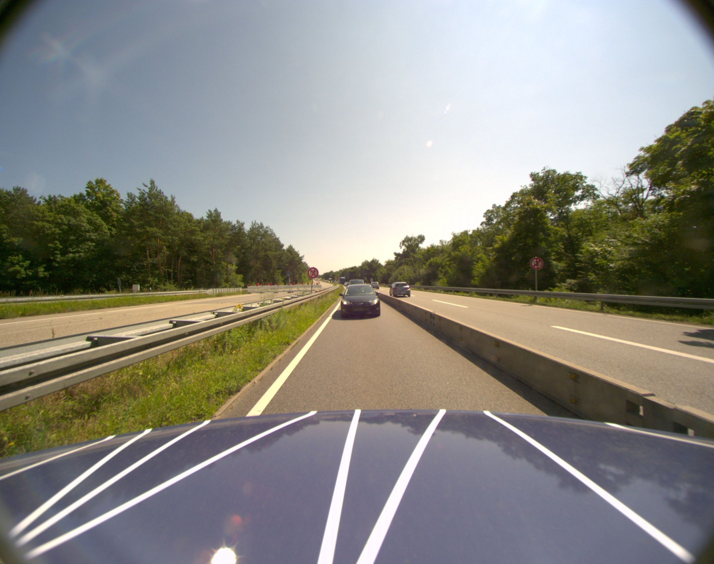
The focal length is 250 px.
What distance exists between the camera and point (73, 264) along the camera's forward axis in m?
31.2

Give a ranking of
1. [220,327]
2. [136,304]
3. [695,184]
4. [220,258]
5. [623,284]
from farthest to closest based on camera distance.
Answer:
1. [220,258]
2. [136,304]
3. [623,284]
4. [695,184]
5. [220,327]

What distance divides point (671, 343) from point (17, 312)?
23.0 m

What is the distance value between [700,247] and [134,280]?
55502mm

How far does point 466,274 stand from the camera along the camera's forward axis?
34.8 meters

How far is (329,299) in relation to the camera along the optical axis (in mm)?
20404

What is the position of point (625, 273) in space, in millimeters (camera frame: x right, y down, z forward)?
(15339, -634, 14419)

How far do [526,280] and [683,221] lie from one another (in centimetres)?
1388

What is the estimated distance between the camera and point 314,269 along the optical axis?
53.4 feet

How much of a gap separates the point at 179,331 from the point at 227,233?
156 ft

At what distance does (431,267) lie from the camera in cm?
4655

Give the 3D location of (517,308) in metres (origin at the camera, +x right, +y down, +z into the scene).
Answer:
(8.82, 1.28, 13.87)

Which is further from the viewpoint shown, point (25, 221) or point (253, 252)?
point (253, 252)

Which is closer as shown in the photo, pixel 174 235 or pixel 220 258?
pixel 174 235

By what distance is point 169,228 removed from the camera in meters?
33.8

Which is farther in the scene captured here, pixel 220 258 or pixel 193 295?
pixel 220 258

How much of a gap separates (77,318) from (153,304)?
7441 millimetres

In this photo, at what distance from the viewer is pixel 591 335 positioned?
7.14 meters

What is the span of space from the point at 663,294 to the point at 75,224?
5349cm

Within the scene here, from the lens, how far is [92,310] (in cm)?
1392

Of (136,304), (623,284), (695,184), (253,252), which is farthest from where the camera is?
(253,252)

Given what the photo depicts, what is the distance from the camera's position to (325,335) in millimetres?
8092

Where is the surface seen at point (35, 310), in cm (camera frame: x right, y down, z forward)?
(-1488, 118, 1154)
